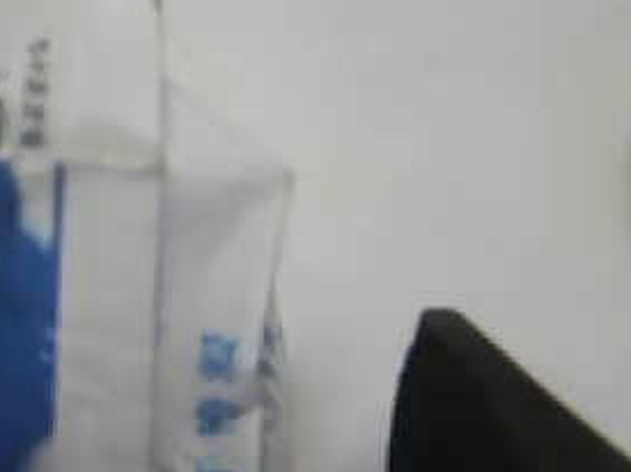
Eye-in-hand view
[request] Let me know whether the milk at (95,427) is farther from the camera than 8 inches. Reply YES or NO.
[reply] NO
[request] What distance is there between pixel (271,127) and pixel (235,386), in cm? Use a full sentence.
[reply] A string stretched from pixel (271,127) to pixel (235,386) would measure 11.2 centimeters.
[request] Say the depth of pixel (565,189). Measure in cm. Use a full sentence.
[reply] Looking through the camera, pixel (565,189) is about 20.1 centimeters away.
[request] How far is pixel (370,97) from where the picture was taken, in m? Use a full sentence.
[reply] From the lens, pixel (370,97) is about 0.202 meters away.
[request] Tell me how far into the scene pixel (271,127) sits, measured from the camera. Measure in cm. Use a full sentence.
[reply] The estimated depth of pixel (271,127) from the camera is 20.0 centimeters.
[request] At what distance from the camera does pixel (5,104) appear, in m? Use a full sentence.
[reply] Relative to the camera, pixel (5,104) sits at a depth of 0.091 meters.
